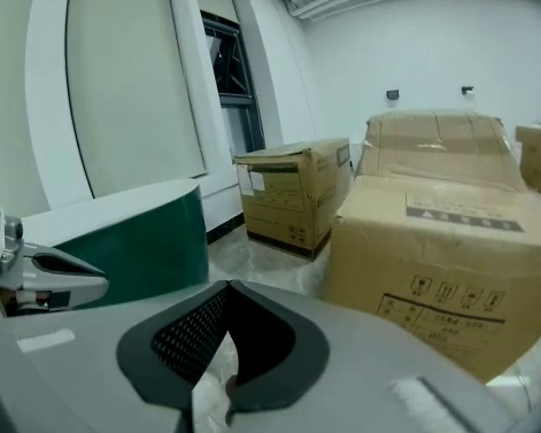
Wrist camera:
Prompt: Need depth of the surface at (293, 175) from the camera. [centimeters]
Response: 72.5 cm

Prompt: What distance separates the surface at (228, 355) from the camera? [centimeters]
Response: 48.7 cm

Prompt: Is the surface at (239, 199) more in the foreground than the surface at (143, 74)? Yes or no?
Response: no

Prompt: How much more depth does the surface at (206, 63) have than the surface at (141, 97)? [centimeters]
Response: 11.8 cm

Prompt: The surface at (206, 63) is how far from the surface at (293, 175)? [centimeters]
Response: 92.7 cm

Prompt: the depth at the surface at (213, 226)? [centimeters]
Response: 113.1 cm

